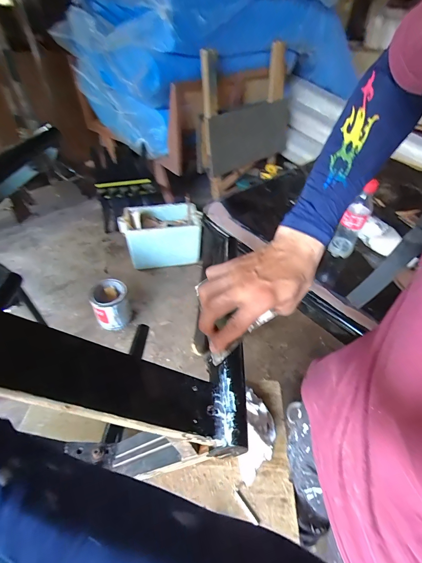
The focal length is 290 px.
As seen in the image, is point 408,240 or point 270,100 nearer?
point 408,240

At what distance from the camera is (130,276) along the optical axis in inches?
66.27

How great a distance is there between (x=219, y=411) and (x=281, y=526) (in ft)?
1.214

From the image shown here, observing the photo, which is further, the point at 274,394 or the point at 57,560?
the point at 274,394

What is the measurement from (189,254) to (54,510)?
1.599 metres

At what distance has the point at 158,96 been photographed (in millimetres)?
1539

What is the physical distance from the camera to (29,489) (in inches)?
5.14

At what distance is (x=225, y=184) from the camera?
6.184 ft

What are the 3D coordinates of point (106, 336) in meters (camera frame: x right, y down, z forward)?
(-0.492, 0.258, 1.346)

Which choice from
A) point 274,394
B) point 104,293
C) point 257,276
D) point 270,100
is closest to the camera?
point 257,276

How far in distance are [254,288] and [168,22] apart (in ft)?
5.537

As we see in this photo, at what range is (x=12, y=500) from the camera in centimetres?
12.6

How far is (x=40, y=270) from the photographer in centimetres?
164.2

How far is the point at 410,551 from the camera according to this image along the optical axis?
29.6 centimetres

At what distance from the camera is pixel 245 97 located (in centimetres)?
177.2

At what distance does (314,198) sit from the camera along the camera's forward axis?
0.341 metres

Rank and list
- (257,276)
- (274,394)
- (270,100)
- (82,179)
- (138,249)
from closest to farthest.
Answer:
(257,276)
(274,394)
(138,249)
(270,100)
(82,179)

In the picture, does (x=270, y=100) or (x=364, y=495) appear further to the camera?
(x=270, y=100)

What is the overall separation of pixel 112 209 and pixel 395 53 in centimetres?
192.9

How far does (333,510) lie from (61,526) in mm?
410

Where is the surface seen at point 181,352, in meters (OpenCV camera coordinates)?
(-0.140, 0.335, 1.362)

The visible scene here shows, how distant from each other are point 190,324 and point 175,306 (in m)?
0.141

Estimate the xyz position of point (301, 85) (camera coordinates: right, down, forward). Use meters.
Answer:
(0.604, -1.315, 1.922)
